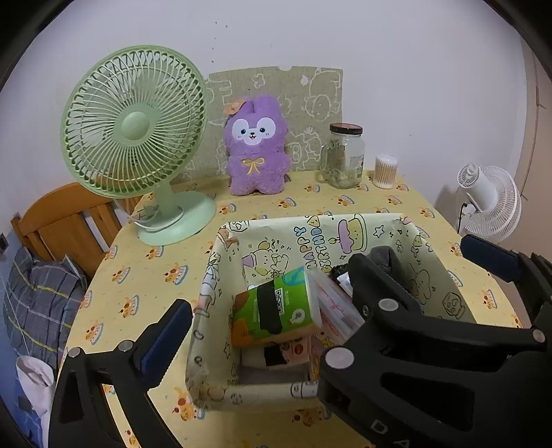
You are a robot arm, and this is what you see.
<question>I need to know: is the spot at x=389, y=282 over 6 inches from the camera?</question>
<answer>no</answer>
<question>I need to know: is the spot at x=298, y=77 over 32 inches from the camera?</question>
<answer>no</answer>
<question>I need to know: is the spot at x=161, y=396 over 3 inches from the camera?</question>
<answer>yes</answer>
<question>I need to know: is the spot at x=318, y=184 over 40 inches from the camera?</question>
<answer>no</answer>
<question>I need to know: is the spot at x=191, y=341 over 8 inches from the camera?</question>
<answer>no</answer>
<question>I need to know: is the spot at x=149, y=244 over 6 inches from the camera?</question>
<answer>yes</answer>
